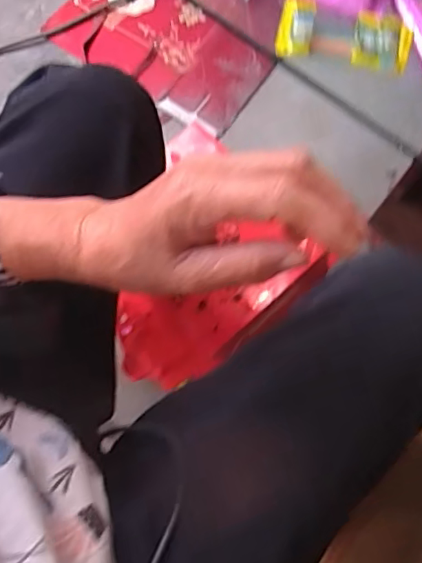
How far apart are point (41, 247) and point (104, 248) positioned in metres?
0.04

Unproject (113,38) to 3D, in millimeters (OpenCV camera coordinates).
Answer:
(-175, -439, 974)

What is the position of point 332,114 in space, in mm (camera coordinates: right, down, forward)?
(216, -297, 931)

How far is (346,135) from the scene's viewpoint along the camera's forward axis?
36.99 inches

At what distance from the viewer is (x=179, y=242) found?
257 mm

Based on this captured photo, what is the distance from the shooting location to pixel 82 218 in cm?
30.0

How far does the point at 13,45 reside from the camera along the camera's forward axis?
0.95 metres

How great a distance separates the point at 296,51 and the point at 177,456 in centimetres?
30.8

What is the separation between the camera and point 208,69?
947 mm

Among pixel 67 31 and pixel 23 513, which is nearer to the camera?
pixel 23 513

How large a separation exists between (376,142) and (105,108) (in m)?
0.61

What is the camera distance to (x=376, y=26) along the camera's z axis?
1.258 ft

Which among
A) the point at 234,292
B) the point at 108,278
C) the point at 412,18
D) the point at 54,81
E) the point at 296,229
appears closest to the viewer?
the point at 296,229

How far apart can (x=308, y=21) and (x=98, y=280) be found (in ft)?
0.82

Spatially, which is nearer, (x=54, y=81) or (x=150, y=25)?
(x=54, y=81)

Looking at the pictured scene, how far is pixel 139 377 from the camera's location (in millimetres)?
748

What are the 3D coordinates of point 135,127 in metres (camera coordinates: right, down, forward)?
(-0.064, -0.131, 0.463)

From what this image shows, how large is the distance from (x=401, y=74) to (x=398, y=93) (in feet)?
0.05

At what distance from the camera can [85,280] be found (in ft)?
0.97

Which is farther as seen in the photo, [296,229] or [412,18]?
[412,18]

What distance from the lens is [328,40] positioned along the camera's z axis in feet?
1.27

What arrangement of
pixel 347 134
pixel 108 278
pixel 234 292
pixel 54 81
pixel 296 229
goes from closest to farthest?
pixel 296 229 → pixel 108 278 → pixel 54 81 → pixel 234 292 → pixel 347 134

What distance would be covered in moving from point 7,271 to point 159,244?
3.52 inches
